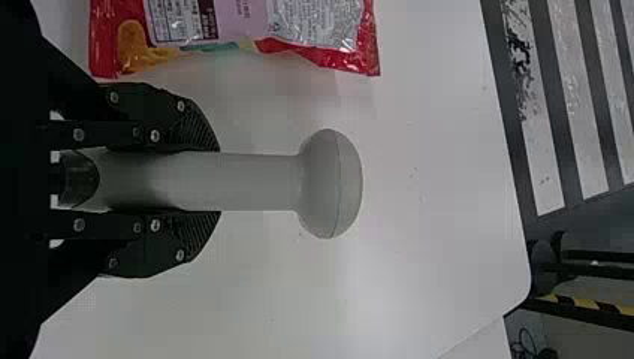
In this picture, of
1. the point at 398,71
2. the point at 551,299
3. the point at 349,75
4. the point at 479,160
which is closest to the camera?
the point at 349,75

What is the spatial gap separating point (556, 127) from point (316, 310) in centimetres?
271.1

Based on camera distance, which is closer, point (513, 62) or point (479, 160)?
point (479, 160)

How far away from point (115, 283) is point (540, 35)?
9.784 ft

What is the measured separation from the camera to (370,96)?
1.171ft

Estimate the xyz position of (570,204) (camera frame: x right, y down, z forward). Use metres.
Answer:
(1.790, 0.188, 2.320)

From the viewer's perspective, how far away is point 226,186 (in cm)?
18.5

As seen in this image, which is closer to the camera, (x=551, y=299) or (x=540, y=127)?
(x=551, y=299)

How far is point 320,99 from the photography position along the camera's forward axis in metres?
0.321

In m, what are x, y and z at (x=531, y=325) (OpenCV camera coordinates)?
(1.208, 0.850, 1.856)

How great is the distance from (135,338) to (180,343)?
3.0 centimetres

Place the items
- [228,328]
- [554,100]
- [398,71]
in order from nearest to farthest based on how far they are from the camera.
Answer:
[228,328]
[398,71]
[554,100]

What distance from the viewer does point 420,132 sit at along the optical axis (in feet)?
1.294

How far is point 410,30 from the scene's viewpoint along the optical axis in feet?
1.335

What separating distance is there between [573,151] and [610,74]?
1.333 metres

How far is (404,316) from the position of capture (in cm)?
34.7

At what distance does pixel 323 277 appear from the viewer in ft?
0.980

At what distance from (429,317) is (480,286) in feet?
0.342

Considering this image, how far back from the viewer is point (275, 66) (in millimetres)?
298

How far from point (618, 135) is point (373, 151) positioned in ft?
12.530

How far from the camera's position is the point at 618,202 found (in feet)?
9.243

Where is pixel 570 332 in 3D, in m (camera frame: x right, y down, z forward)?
(1.400, 0.873, 1.816)

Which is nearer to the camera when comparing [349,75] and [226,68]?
[226,68]
